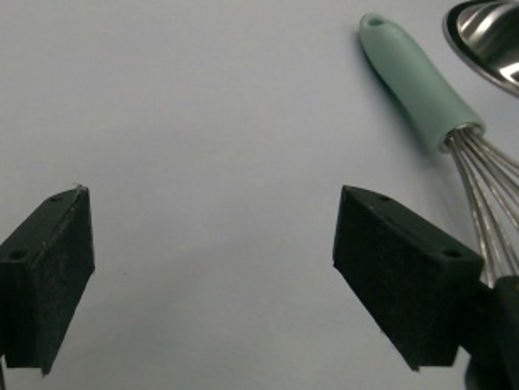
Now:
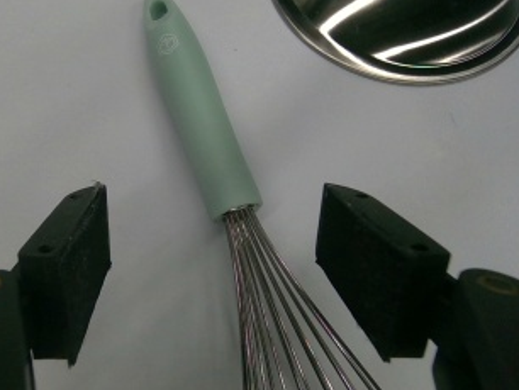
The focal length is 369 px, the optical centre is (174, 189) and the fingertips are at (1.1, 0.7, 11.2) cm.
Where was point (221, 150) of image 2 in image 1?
[438, 87]
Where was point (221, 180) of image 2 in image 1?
[443, 107]
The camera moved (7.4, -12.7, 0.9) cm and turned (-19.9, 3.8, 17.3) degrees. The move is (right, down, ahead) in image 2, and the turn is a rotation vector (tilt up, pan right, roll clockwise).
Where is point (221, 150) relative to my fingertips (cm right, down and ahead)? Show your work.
In image 1: (438, 87)
Lens distortion: small
Without the rotation = (438, 87) rotated by (19.9, -3.8, -17.3) degrees = (386, -153)
Disparity in y = -153 - 150 = -303 px
Pixels from centre = -153 - 189 = -342 px
Depth = (focal length * move down - pixels from centre * move ahead) / disparity = (369 * (-12.7) - (-342) * 0.9) / (-303) = (-4686.3 - (-307.8)) / (-303) = -4378.5 / (-303) = 14.5 cm
Right of the camera = (x - centre x) * depth / focal length = (221 - 174) * 14.5 / 369 = 1.8 cm
Down from the camera = (y - centre y) * depth / focal length = (150 - 189) * 14.5 / 369 = -1.5 cm
From the fingertips = (right, down, depth) - fingertips = (1.8, -1.5, 14.5) - (1.1, 0.7, 11.2) = (0.7, -2.2, 3.3) cm
Is that point where the fingertips would close? no
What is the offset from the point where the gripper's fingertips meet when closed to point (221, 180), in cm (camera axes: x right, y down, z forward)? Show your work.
In image 1: (443, 107)
Lens distortion: small
Without the rotation = (443, 107) rotated by (19.9, -3.8, -17.3) degrees = (393, -126)
Disparity in y = -126 - 180 = -306 px
Pixels from centre = -126 - 189 = -315 px
Depth = (focal length * move down - pixels from centre * move ahead) / disparity = (369 * (-12.7) - (-315) * 0.9) / (-306) = (-4686.3 - (-283.5)) / (-306) = -4402.8 / (-306) = 14.4 cm
Right of the camera = (x - centre x) * depth / focal length = (221 - 174) * 14.4 / 369 = 1.8 cm
Down from the camera = (y - centre y) * depth / focal length = (180 - 189) * 14.4 / 369 = -0.4 cm
From the fingertips = (right, down, depth) - fingertips = (1.8, -0.4, 14.4) - (1.1, 0.7, 11.2) = (0.7, -1.1, 3.2) cm
Is that point where the fingertips would close? no
